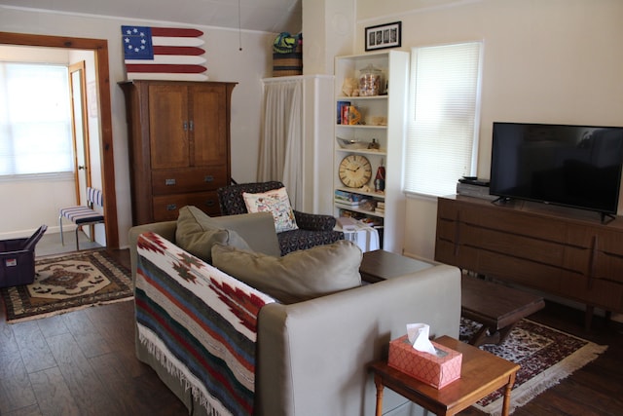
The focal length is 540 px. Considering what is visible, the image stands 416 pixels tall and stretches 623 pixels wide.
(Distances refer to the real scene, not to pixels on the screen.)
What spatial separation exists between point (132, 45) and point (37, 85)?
1.68 metres

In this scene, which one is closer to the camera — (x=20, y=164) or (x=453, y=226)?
(x=453, y=226)

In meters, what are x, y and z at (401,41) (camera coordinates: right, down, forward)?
(0.83, -1.53, 4.95)

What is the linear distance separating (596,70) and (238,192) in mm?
2834

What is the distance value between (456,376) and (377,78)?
3.63 meters

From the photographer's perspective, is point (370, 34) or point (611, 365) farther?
point (370, 34)

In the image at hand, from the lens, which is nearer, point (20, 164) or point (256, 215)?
point (256, 215)

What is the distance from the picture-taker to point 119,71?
5238 millimetres

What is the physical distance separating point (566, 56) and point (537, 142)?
25.2 inches

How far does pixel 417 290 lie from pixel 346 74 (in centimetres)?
360

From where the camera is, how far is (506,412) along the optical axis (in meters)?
2.03

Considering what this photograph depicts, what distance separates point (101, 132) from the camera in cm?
525

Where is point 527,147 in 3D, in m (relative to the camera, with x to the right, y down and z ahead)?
(1.58, -0.44, 3.94)

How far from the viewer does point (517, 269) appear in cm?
388

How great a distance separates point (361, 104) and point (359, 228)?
4.20 ft

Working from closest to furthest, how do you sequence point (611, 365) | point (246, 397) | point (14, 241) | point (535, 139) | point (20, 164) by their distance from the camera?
point (246, 397) < point (611, 365) < point (535, 139) < point (14, 241) < point (20, 164)

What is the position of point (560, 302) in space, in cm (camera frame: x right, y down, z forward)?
(189, 72, 409)

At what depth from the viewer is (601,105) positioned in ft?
12.1

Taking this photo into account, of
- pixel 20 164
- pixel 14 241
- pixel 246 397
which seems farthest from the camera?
pixel 20 164

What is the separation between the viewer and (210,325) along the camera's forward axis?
2.16 meters

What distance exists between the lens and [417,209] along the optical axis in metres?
5.02

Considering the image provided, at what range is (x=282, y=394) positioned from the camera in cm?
176

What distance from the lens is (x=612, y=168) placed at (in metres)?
3.47
